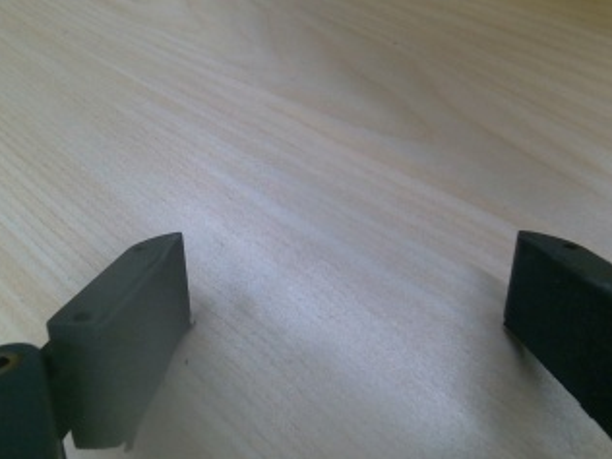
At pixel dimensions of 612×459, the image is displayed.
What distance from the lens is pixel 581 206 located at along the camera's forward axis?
11.7 cm

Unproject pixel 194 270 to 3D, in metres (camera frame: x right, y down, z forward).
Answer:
(-0.029, 0.011, 0.110)

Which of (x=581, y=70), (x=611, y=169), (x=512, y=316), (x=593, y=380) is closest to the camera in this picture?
(x=593, y=380)

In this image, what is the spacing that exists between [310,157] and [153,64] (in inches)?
2.73

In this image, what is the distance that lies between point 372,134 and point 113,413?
102 mm

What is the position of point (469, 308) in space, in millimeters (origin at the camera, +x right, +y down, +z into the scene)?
(41, 20, 104)

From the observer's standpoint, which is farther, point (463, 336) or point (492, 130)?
point (492, 130)

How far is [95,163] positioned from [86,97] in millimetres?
30

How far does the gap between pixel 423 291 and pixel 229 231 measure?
0.175 ft

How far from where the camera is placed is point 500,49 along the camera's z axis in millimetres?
150

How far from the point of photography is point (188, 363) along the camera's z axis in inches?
3.88

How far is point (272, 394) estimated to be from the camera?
0.312 feet

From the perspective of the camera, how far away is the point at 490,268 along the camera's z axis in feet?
0.357

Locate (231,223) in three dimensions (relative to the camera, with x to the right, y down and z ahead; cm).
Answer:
(-2.1, -0.2, 11.7)

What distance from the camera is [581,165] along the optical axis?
0.407 feet

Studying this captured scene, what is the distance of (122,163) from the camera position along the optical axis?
0.418 ft

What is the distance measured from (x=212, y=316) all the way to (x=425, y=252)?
57 mm

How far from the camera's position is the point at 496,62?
0.481 feet

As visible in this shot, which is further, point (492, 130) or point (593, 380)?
point (492, 130)

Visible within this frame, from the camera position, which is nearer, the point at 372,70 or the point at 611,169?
the point at 611,169

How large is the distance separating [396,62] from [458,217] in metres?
0.064

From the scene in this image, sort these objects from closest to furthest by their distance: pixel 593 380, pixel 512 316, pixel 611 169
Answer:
pixel 593 380 < pixel 512 316 < pixel 611 169

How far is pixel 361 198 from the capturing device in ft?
0.393
